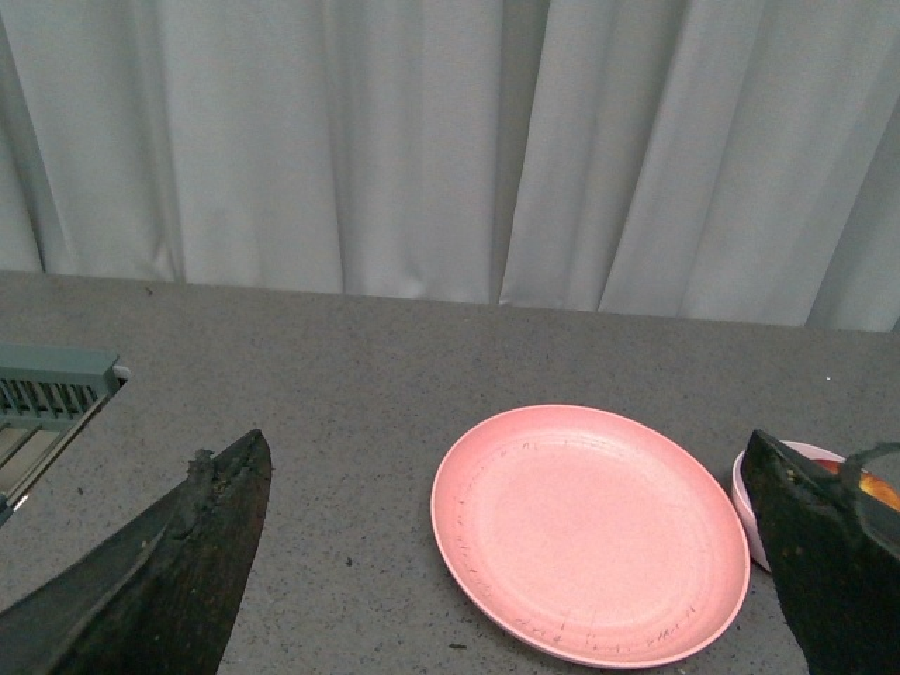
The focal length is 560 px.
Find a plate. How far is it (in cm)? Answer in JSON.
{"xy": [591, 532], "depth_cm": 42.0}
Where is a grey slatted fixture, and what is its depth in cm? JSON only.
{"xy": [49, 394], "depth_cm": 58.0}
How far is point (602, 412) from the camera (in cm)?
49.7
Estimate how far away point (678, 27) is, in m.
0.54
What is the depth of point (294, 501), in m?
0.44
